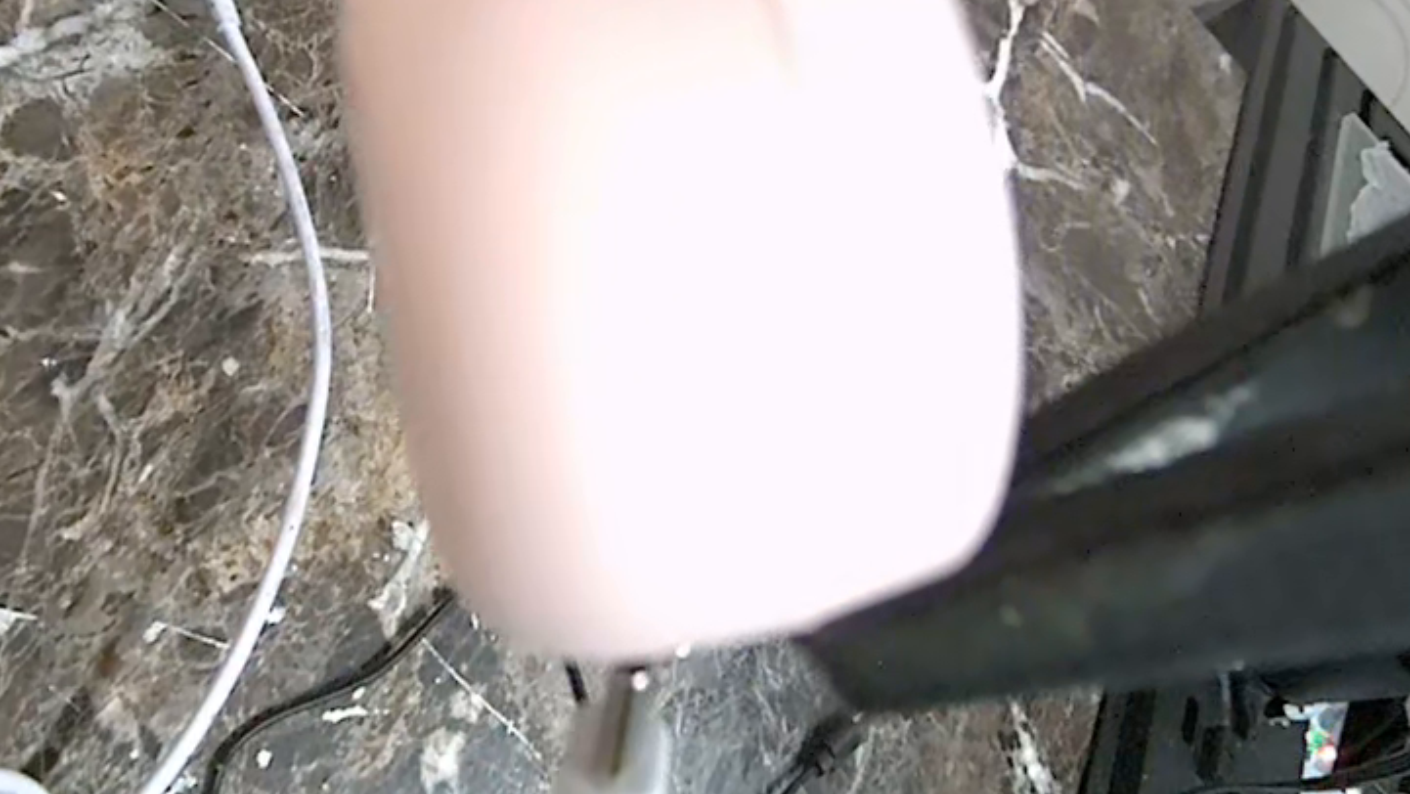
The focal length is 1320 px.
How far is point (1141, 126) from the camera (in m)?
0.55
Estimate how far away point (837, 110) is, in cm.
5.6
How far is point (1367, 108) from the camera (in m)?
0.64
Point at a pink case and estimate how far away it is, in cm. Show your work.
Location: (679, 161)
Endpoints: (378, 281), (1006, 170)
Size in the image = √((1006 − 378)² + (281 − 170)²) = 638 px
Actual size ≈ 2.8 cm
Depth = focal length × actual size / size in the image = 1320 × 2.8 / 638 = 5.8 cm
